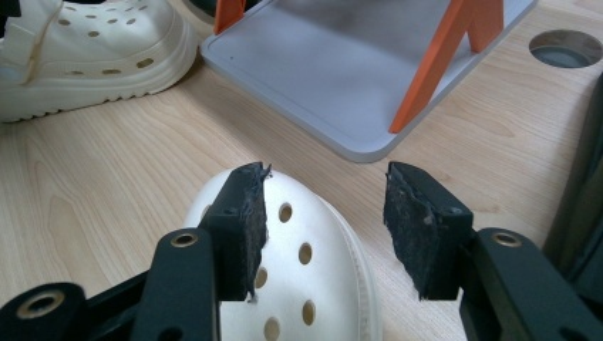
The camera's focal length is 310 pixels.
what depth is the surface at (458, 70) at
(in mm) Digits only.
244
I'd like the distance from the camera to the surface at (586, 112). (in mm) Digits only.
215
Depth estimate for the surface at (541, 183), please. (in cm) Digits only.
19
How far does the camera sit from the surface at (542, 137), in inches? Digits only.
8
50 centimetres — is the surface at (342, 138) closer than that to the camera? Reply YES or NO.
YES
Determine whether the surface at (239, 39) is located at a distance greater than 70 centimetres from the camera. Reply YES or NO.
NO
